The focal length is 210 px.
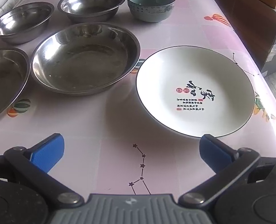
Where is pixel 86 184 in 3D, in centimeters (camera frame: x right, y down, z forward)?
(-6.3, 9.2, 25.1)

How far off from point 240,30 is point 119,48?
899mm

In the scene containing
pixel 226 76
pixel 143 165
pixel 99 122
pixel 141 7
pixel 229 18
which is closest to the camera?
pixel 143 165

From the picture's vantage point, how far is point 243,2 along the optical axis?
2.928 feet

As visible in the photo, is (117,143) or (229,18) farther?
(229,18)

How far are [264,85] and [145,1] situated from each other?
0.353 metres

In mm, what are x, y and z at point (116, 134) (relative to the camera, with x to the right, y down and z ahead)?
(-30, 31, 296)

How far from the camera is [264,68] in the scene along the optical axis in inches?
38.01

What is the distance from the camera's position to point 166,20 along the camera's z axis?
47.9 cm

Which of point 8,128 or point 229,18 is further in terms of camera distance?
point 229,18

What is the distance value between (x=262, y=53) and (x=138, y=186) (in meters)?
0.987

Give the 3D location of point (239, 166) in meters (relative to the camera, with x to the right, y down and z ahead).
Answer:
(0.040, 0.023, 0.077)

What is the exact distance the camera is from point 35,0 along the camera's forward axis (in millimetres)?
585

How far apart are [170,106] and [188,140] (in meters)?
0.064

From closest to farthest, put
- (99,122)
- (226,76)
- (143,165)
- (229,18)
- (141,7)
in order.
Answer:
(143,165)
(99,122)
(226,76)
(141,7)
(229,18)

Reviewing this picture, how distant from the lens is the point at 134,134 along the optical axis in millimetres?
295

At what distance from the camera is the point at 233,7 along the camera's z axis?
3.159 feet

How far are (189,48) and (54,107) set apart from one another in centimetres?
25.4

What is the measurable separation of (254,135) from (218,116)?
2.56 inches

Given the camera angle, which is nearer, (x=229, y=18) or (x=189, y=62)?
(x=189, y=62)

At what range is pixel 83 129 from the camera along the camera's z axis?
0.299 m

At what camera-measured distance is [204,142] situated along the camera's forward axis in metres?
0.123

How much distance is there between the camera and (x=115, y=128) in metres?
0.301
